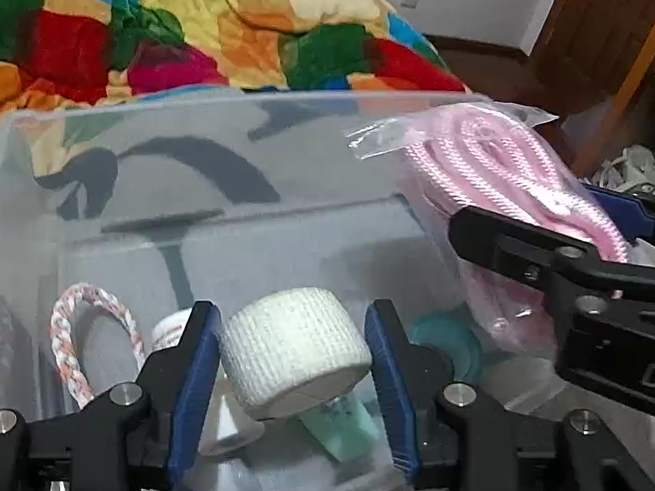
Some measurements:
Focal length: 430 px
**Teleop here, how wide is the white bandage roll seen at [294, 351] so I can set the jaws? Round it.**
approx. 0.04 m

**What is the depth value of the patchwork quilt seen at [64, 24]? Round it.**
approx. 0.48 m

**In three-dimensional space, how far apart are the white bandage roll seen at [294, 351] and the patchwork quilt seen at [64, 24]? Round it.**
approx. 0.56 m

